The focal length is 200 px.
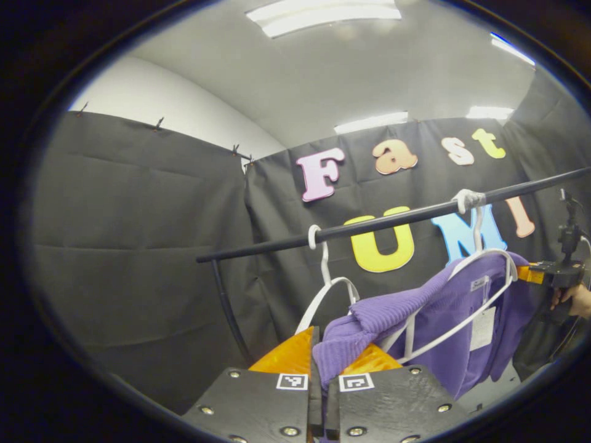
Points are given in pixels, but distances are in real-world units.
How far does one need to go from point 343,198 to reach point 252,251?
2.472ft

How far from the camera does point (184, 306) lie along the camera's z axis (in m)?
0.639

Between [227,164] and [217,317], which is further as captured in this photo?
[227,164]

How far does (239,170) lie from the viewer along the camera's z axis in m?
1.259

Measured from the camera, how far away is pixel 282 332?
2.879 ft

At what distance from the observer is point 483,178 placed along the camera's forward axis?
0.625 metres

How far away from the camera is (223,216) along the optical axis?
100.3 cm

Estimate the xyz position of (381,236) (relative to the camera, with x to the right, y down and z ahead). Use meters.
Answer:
(0.388, 0.078, 0.829)

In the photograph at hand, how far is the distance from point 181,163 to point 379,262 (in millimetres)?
1130

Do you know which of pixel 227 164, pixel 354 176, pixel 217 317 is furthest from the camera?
pixel 227 164

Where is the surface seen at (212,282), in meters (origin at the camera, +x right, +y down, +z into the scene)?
(-0.384, 0.307, 0.800)

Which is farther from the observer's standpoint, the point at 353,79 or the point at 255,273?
the point at 353,79

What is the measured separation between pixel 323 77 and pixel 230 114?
110.3cm

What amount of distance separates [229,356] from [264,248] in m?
0.793

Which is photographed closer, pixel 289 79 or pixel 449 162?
pixel 449 162

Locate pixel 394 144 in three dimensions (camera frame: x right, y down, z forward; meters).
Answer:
(0.541, -0.494, 0.919)

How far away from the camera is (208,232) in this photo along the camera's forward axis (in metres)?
0.891

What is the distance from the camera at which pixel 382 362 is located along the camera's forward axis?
71 mm

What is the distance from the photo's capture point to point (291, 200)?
1092 millimetres

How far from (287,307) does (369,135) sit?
1182 mm

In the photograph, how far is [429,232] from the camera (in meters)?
0.735

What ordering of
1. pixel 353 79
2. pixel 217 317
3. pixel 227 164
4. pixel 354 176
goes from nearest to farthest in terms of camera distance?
pixel 217 317 < pixel 354 176 < pixel 227 164 < pixel 353 79

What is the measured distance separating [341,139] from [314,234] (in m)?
1.019
